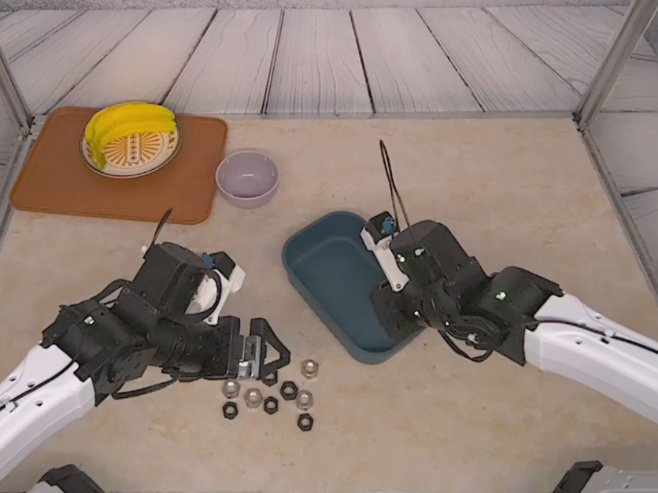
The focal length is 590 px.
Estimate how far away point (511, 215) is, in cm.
107.9
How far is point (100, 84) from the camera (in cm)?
120.6
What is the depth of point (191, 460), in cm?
81.5
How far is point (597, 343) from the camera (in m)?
0.51
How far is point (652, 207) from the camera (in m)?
1.06
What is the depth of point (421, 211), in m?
1.11
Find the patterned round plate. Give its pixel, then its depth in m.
(136, 156), 1.158 m
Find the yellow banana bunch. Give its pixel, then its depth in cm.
(105, 123), 115.1 cm
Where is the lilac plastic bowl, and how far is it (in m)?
(245, 178), 1.090 m
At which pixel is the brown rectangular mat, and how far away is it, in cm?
(55, 174), 112.9 cm
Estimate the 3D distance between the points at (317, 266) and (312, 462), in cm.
30.3
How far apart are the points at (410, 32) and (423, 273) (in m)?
0.61
